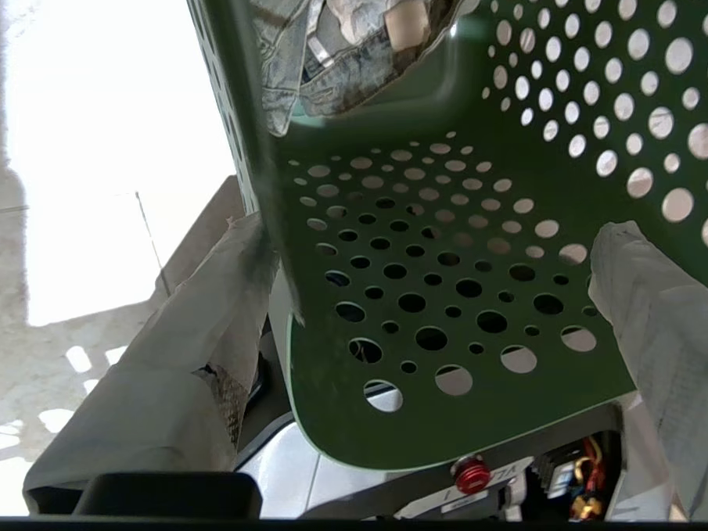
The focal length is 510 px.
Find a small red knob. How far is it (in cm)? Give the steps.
Position in the image: (472, 475)
Edge pixels: (455, 483), (488, 466)
Apparent size = √((488 − 455)² + (483 − 466)²) = 37 px
True size ≈ 2.7 cm
Depth = focal length × true size ÷ apparent size = 510 × 2.7 ÷ 37 = 37.2 cm
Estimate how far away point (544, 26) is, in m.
0.317
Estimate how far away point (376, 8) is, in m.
0.364
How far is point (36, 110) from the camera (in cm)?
40.5
